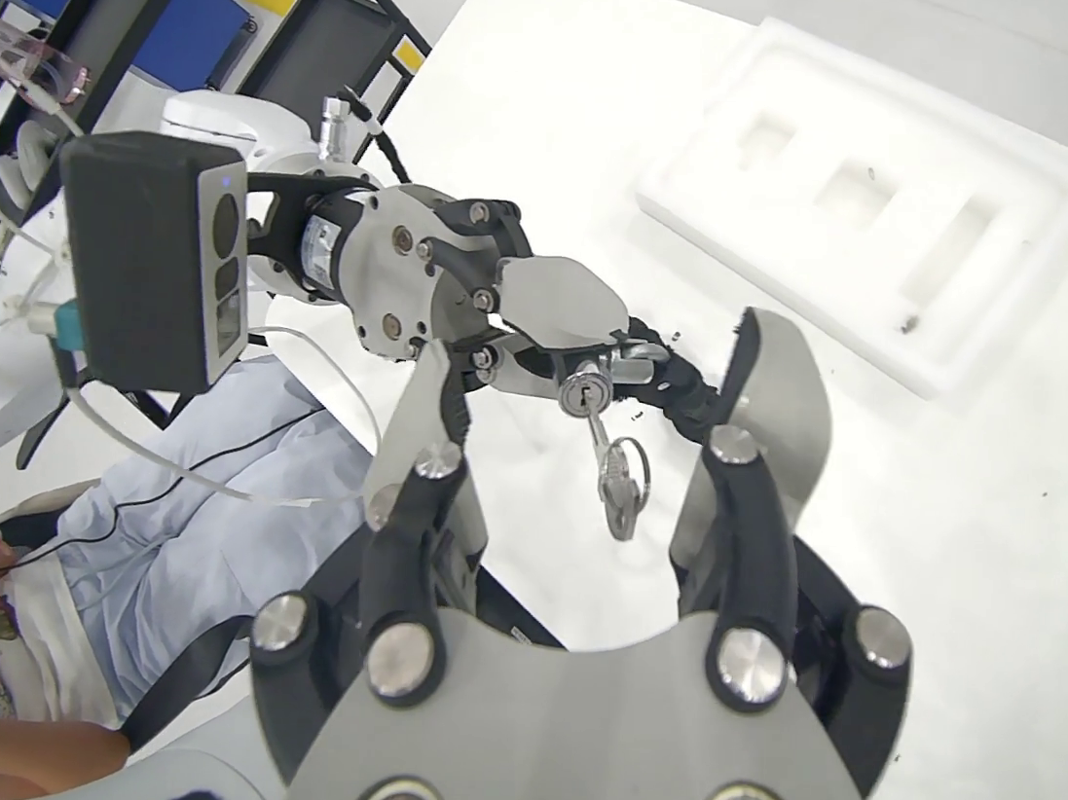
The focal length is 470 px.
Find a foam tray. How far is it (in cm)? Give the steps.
Position in the image: (862, 295)
Edges: (720, 89), (1036, 301)
Size in pixels = √((1036 − 720)² + (301 − 89)²) = 381 px
Actual size ≈ 32.0 cm
Distance = focal length × actual size ÷ size in pixels = 470 × 32.0 ÷ 381 = 39.5 cm
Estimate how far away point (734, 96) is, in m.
0.421
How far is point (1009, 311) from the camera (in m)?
0.322
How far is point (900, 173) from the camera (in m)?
0.368
